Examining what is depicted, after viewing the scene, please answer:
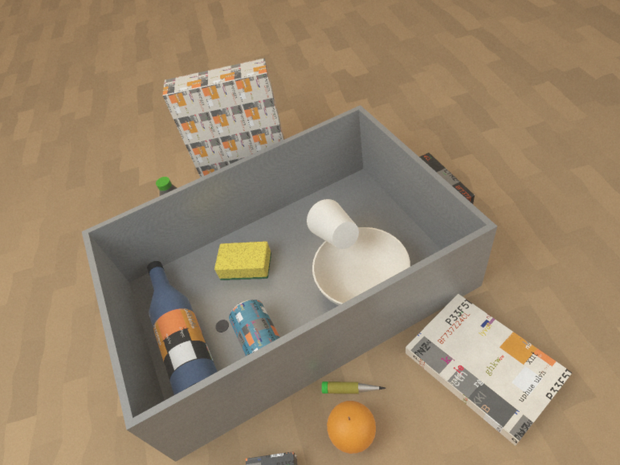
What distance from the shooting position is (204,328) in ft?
2.803

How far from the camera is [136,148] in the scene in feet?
4.117

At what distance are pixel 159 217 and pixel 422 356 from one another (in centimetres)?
54.8

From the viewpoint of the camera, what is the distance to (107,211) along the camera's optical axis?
1.107 metres

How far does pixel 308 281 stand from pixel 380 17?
1060 millimetres

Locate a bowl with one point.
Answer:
[358,264]

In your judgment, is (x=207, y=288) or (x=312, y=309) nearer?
(x=312, y=309)

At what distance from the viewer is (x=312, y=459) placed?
2.252 ft

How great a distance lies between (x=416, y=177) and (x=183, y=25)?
4.238 ft

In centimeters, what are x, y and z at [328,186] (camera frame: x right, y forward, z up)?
(4.4, 104.4, 10.6)

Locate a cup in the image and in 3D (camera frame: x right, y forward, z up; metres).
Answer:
(332, 224), at (0.040, 0.797, 0.014)

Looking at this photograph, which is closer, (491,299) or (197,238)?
(491,299)

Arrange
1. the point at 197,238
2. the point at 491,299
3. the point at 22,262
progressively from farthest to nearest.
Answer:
1. the point at 22,262
2. the point at 197,238
3. the point at 491,299

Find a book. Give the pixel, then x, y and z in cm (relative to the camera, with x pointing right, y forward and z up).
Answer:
(488,367), at (27.9, 71.1, -21.1)

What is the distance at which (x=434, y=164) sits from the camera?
96.1cm

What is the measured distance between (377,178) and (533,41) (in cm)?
70.4

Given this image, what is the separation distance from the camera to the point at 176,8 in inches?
71.42

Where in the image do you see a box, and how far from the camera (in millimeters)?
[224,113], 889 millimeters

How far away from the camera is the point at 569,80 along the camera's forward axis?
1.160 m

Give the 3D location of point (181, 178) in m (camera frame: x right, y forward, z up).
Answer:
(-0.327, 1.144, 0.137)

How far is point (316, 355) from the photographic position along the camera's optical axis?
70.0 cm
